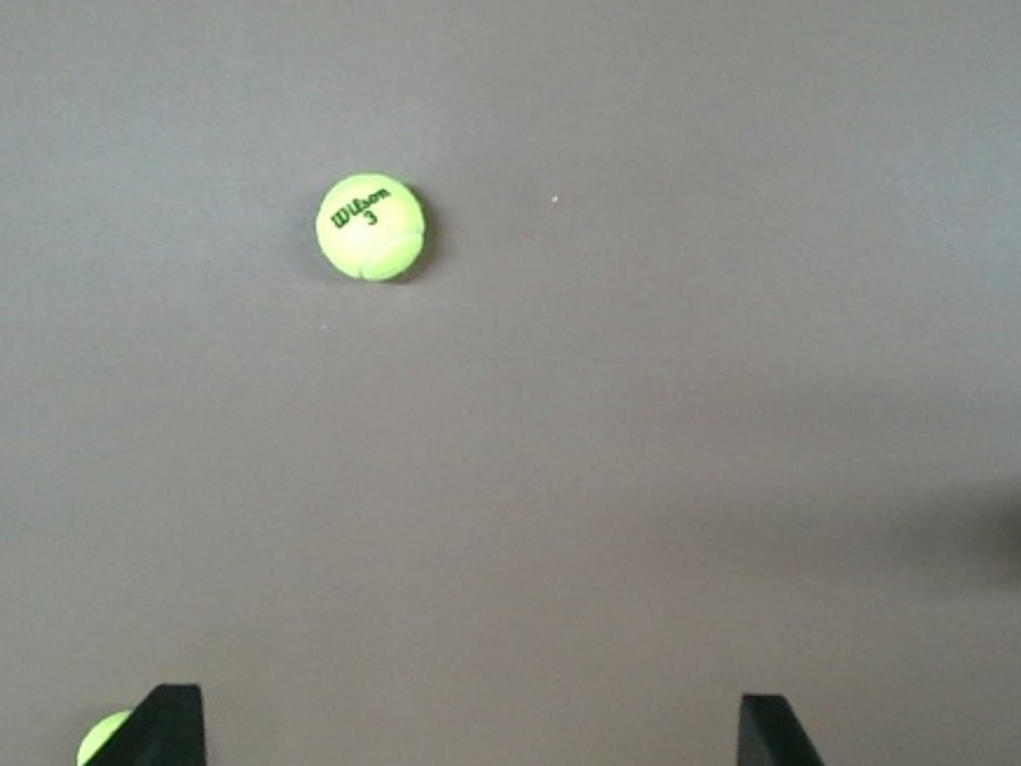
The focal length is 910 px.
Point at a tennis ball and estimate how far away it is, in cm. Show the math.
Position in the image: (368, 226)
Edges: (317, 227), (425, 227)
Size in the image = 425 - 317 = 108 px
True size ≈ 6.8 cm
Distance = focal length * true size / size in the image = 910 * 6.8 / 108 = 57.3 cm
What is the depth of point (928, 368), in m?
0.629
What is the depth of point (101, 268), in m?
0.633
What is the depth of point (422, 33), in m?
0.607
